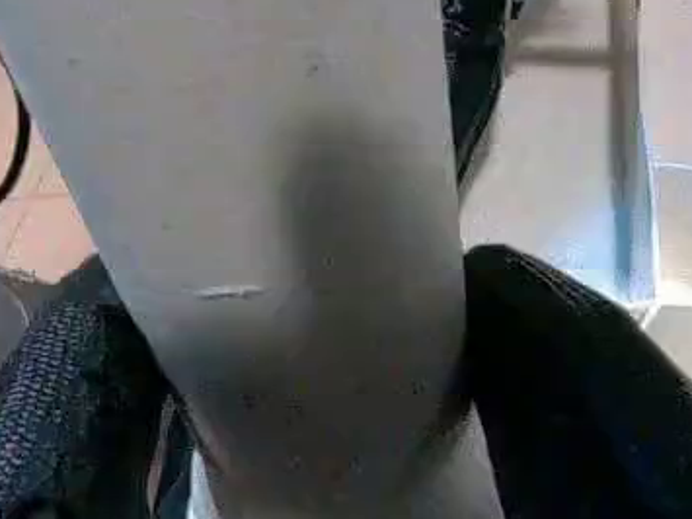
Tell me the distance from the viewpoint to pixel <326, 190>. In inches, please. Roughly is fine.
3 in.
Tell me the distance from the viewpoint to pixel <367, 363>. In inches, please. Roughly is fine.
3 in.
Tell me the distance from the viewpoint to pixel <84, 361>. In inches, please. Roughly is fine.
3 in.
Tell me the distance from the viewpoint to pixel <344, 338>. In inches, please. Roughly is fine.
3 in.
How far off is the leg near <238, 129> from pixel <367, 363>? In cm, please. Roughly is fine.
3 cm.
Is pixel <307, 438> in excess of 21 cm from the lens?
No.
